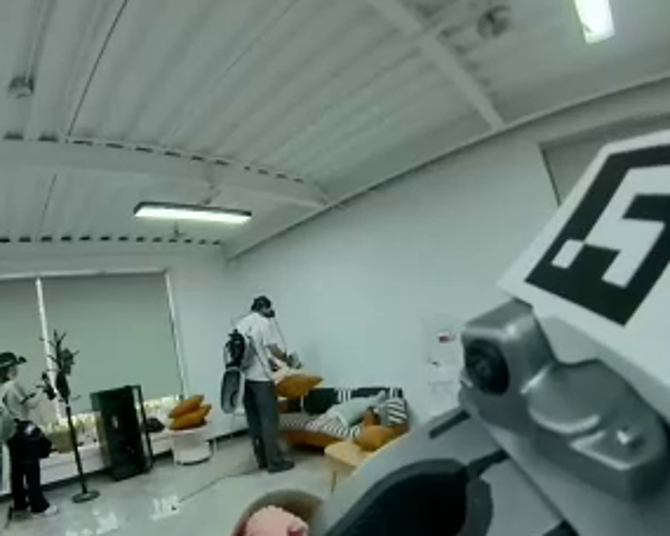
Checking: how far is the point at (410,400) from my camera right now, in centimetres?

362.4

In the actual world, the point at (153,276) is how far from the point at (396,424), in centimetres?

364.4

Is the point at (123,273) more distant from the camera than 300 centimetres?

Yes.

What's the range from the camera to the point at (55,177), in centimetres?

249.1

